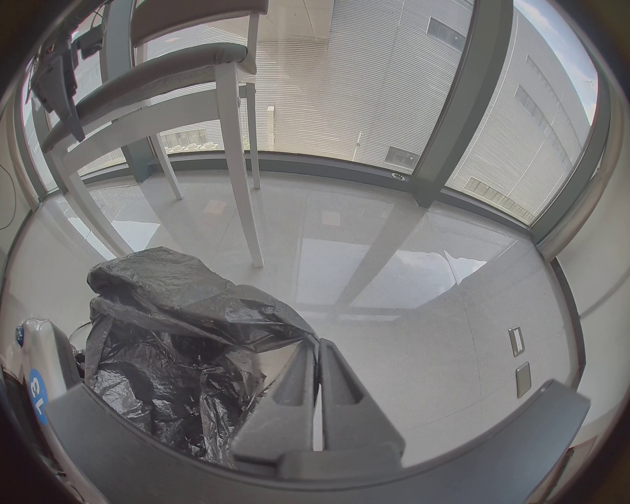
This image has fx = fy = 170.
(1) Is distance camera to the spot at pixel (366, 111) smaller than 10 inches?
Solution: No
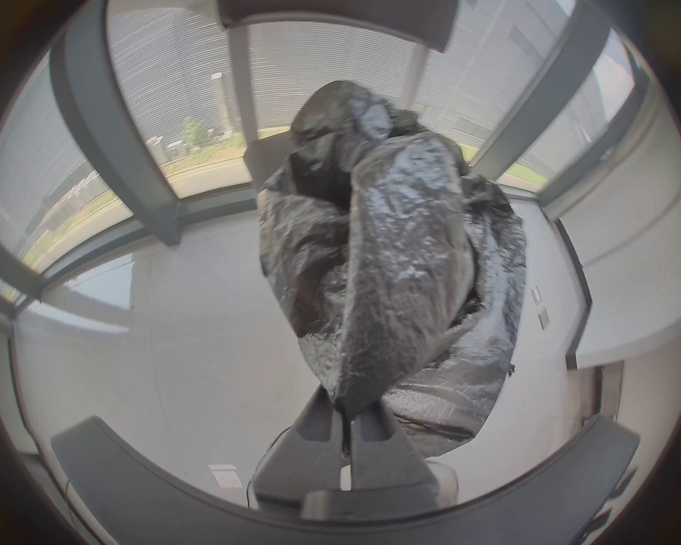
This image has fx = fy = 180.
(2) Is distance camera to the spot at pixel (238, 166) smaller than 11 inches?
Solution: No
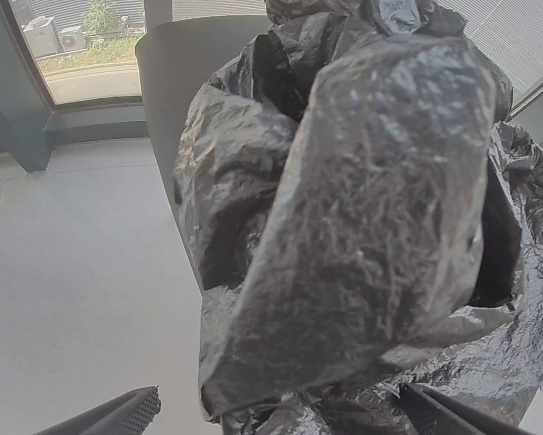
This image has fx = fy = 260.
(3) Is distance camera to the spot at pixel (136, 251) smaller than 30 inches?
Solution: Yes
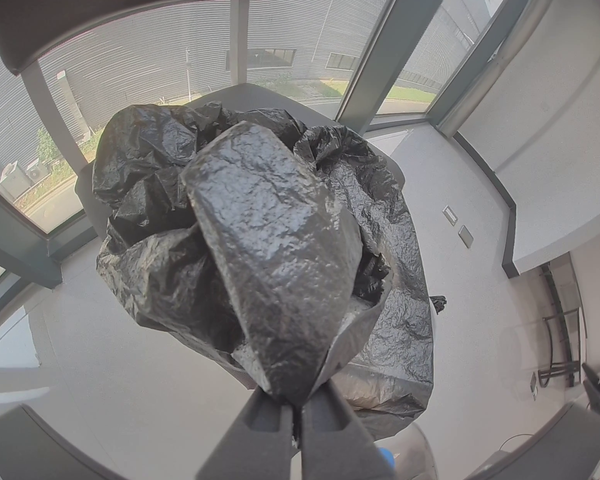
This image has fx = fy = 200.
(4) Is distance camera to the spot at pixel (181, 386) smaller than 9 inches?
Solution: No
